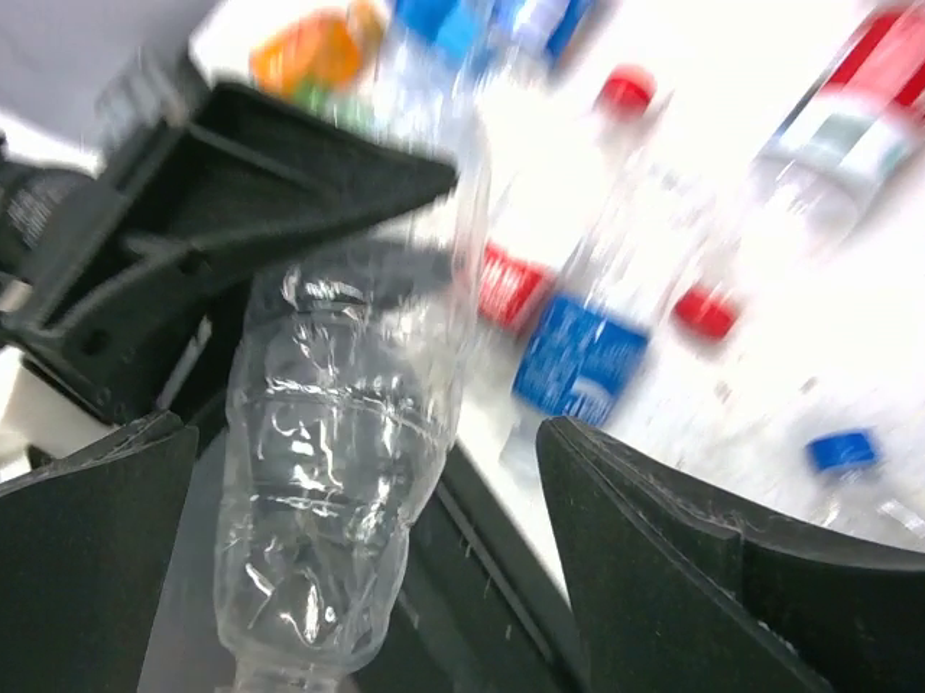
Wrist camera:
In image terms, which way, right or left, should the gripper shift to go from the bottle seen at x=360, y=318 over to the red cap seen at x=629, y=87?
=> right
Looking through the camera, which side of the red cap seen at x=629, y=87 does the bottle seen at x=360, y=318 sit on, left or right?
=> left
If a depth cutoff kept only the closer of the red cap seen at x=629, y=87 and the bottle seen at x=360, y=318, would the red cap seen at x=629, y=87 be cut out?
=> yes
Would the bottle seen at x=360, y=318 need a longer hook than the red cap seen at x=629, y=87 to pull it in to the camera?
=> no
